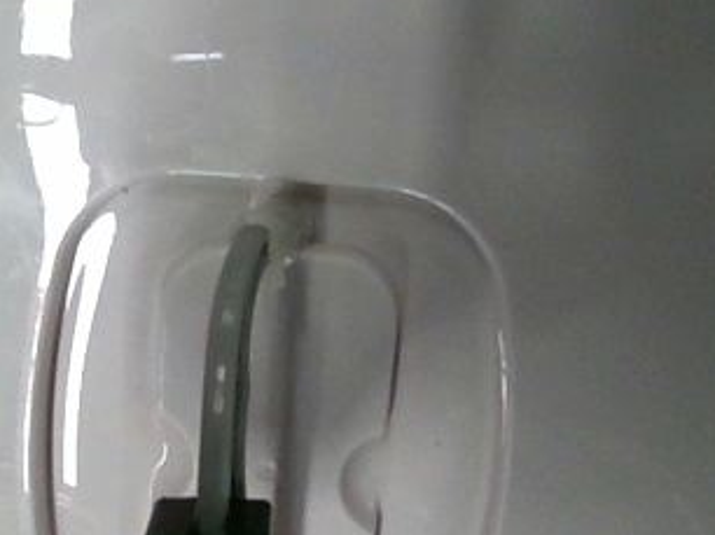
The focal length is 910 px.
From the viewpoint of this photo, the thin upright handle at <241, 321> is 16.9 centimeters away.
The image puts the surface at <272, 45> at a depth of 16.8 centimeters.
The estimated depth of the surface at <494, 529> from the camera is 19.6 centimeters.
The straight-line distance between the thin upright handle at <241, 321> and the surface at <80, 195> is 4.1 centimeters.
